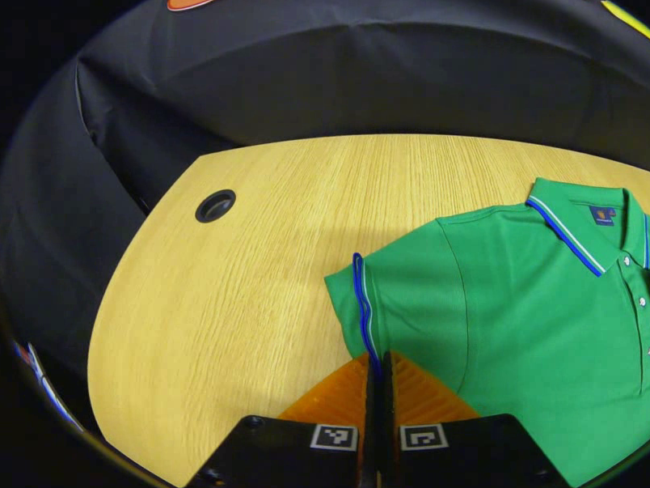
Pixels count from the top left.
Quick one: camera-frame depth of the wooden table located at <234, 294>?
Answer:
Around 19.2 centimeters.
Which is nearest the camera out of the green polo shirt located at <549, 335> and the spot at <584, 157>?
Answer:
The green polo shirt located at <549, 335>.
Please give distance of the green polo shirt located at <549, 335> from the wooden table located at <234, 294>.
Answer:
Around 22.7 centimeters.
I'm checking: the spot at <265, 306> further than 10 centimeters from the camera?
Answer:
Yes.
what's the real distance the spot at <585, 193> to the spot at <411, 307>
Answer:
Around 23.6 centimeters.
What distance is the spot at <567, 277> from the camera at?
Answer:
Around 12.4 centimeters.
